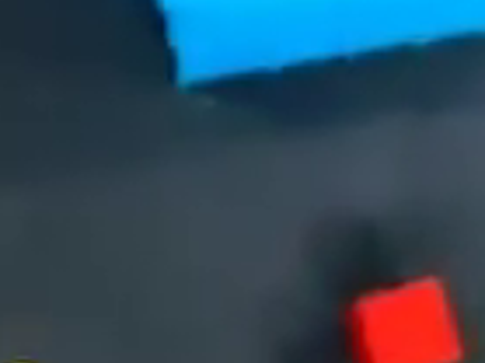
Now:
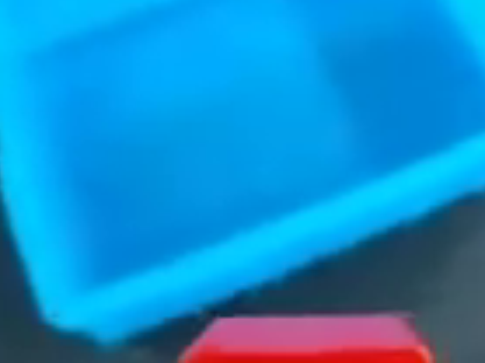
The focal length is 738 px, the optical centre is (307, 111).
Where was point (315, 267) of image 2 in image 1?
[398, 50]
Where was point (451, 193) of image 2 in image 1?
out of view
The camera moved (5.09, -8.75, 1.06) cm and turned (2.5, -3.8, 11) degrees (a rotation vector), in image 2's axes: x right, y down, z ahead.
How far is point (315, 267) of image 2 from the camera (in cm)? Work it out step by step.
Match in image 1: (398, 50)
Lens distortion: small
Corrected for the turn = (398, 50) rotated by (-2.5, 3.8, -11) degrees = (437, 61)
Disparity in y = 61 − 267 = -206 px
Pixels from centre = 61 − 111 = -50 px
Depth = (focal length × move down − pixels from centre × move ahead) / disparity = (738 × (-8.75) − (-50) × 1.06) / (-206) = (-6457.5 − (-53)) / (-206) = -6404.5 / (-206) = 31.1 cm
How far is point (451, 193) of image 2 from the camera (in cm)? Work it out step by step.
Match in image 1: out of view, so can't triangulate
Estimated depth ≈ 31.2 cm
